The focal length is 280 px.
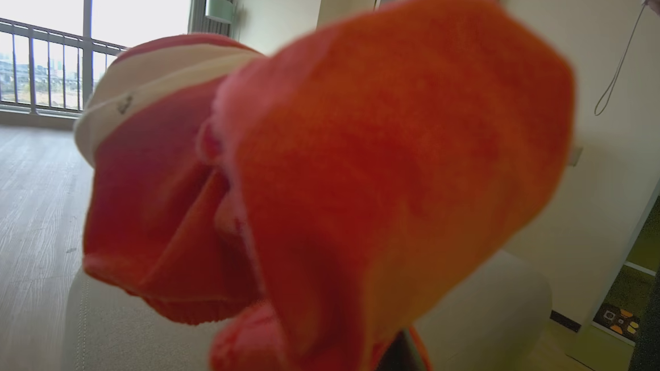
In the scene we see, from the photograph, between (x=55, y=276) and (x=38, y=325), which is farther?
(x=55, y=276)

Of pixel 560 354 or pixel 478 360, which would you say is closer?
pixel 478 360

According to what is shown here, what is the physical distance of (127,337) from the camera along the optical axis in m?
0.335

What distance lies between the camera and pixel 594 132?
44.85 inches

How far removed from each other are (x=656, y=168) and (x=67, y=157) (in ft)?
10.865

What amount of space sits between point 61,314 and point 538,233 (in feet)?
5.791

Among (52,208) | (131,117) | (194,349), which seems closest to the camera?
(131,117)

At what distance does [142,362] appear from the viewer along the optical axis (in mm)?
308

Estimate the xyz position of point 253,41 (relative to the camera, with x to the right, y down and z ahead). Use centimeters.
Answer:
(-82.1, -153.8, 302.9)

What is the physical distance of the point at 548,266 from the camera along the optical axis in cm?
123.1

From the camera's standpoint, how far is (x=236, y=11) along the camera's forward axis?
3380mm

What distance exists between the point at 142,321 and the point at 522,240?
1.490m

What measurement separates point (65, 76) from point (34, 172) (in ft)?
6.412

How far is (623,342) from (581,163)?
68.4cm

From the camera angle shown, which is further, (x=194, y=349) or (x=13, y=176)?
(x=13, y=176)

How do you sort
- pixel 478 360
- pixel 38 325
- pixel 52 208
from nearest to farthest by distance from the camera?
pixel 478 360 → pixel 38 325 → pixel 52 208

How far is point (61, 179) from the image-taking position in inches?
65.54

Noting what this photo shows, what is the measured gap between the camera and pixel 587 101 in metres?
1.162

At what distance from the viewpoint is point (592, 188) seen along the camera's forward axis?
113.6 centimetres

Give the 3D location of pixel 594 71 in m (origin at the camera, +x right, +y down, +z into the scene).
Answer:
(1.124, -0.484, 1.148)

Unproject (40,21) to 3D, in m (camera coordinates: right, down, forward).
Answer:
(-2.871, -1.633, 2.715)

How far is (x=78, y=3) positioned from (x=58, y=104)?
1065 millimetres

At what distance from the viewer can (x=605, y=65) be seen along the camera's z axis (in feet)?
3.670
